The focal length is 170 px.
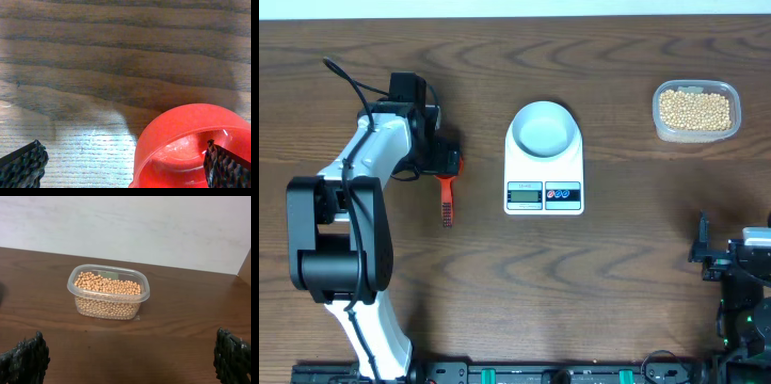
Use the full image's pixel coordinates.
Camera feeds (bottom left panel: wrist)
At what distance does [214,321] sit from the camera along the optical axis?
409 millimetres

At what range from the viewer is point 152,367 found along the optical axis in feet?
0.910

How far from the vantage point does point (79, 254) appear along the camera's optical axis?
596 millimetres

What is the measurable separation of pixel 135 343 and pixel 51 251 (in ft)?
1.468

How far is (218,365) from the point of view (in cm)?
8.6

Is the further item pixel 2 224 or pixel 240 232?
pixel 240 232

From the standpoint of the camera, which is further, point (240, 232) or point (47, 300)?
point (240, 232)

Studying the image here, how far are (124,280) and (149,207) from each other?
283mm

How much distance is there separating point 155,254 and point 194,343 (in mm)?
369

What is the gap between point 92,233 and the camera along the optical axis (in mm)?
559

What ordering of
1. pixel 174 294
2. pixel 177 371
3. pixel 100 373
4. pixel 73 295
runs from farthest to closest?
pixel 174 294 → pixel 73 295 → pixel 177 371 → pixel 100 373

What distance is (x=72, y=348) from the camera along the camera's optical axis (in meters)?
0.283

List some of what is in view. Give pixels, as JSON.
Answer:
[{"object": "tub", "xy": [108, 292]}]

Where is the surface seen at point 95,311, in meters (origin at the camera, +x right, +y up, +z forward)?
(-0.057, -0.041, 0.332)

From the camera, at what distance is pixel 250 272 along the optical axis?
629 mm

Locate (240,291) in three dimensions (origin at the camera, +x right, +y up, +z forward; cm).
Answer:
(39.6, -0.4, 57.6)

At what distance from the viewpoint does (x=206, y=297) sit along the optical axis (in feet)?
1.649

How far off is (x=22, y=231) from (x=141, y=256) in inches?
15.66
